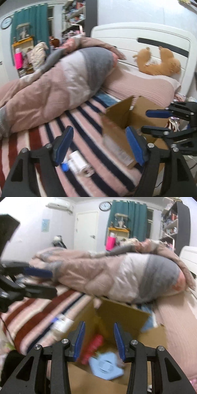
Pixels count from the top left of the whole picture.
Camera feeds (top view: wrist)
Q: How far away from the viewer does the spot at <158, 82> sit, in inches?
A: Depth: 20.7 in.
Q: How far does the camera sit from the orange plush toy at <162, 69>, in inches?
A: Around 23.3 in.
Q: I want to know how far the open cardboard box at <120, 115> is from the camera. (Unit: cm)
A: It's about 31.3 cm away.
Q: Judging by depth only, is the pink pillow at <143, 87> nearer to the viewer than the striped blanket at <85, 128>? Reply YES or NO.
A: NO
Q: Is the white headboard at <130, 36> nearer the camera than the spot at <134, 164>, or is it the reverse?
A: The spot at <134, 164>.
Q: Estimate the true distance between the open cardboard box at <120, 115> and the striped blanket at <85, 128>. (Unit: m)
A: Roughly 0.180 m in a straight line.
